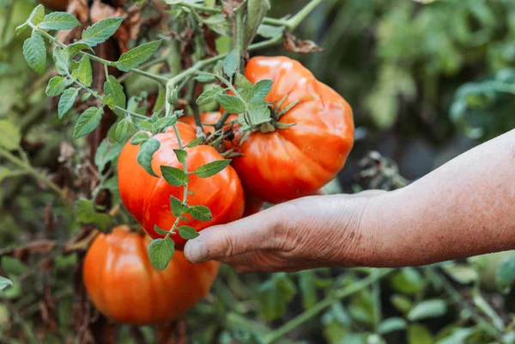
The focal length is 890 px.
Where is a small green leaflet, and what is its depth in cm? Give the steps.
Location: (137, 55)
Edge pixels: (117, 67), (160, 41)
Size in the image = sqrt((160 - 117)^2 + (67 - 41)^2) = 50 px
Real size: about 3.2 cm
Depth = focal length * real size / size in the image = 890 * 3.2 / 50 = 57.0 cm
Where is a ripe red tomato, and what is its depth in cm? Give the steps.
Location: (299, 141)
Edge pixels: (284, 199), (306, 69)
Size in the image = sqrt((306 - 284)^2 + (199 - 69)^2) = 132 px
Real size: about 9.3 cm
Depth = focal length * real size / size in the image = 890 * 9.3 / 132 = 62.7 cm
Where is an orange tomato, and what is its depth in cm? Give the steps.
Location: (141, 281)
Edge pixels: (82, 266), (206, 293)
Size in the image = sqrt((206 - 82)^2 + (293 - 266)^2) = 127 px
Real size: about 10.0 cm
Depth = focal length * real size / size in the image = 890 * 10.0 / 127 = 70.1 cm
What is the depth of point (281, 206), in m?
0.647
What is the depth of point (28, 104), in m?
0.910
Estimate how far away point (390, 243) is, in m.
0.642
